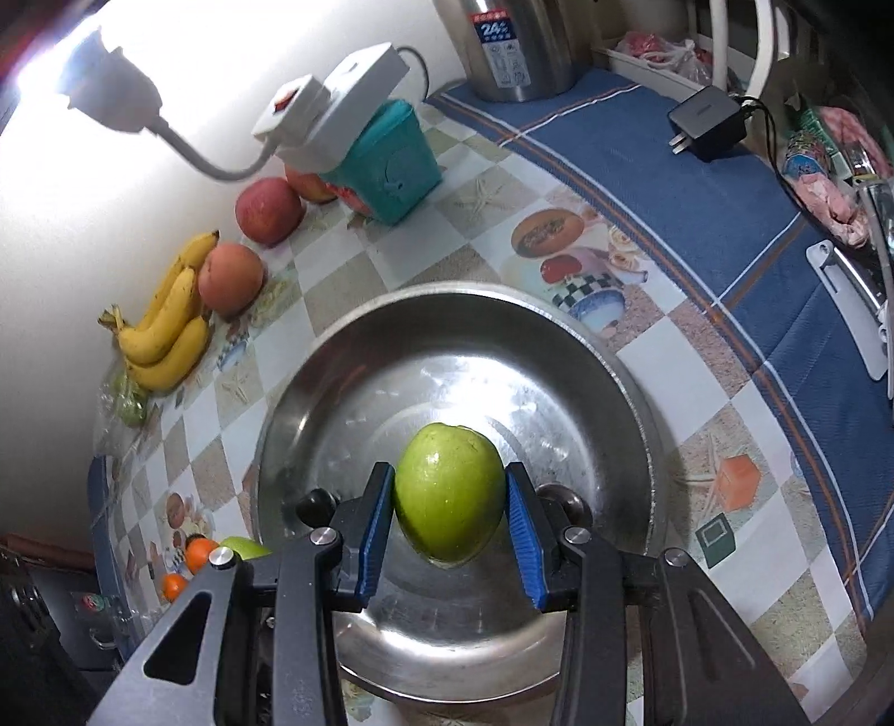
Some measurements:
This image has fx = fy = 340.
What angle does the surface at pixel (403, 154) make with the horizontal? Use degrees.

85

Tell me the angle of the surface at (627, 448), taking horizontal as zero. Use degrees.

60

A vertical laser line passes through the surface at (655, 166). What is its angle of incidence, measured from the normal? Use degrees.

0

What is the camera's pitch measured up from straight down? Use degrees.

29

